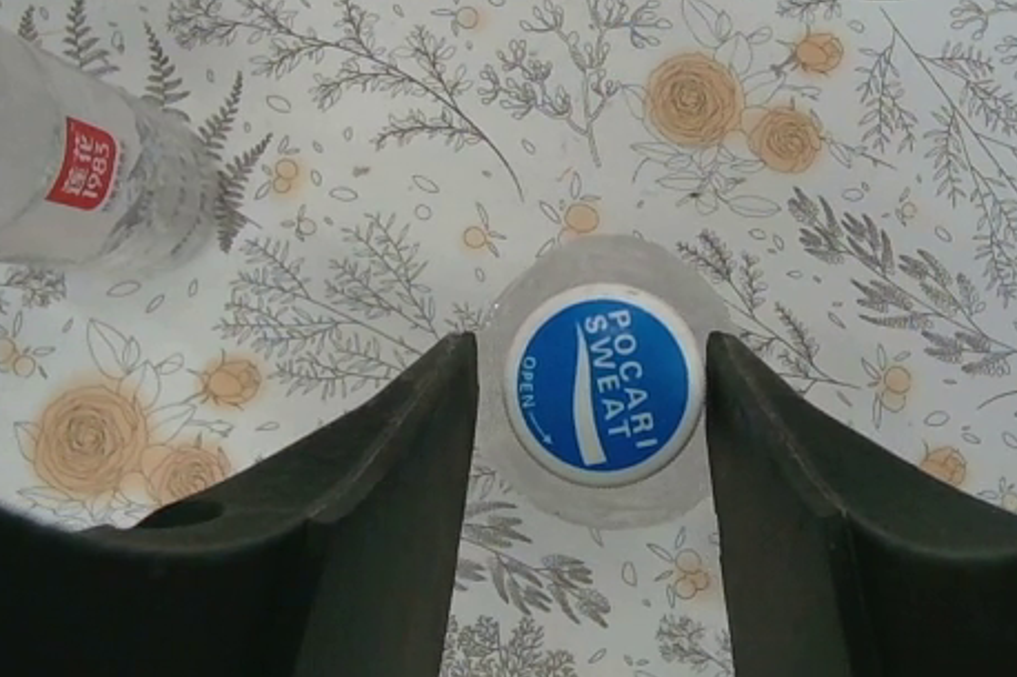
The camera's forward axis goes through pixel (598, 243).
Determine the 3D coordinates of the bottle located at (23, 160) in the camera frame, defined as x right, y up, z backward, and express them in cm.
[-14.5, 2.1, -21.8]
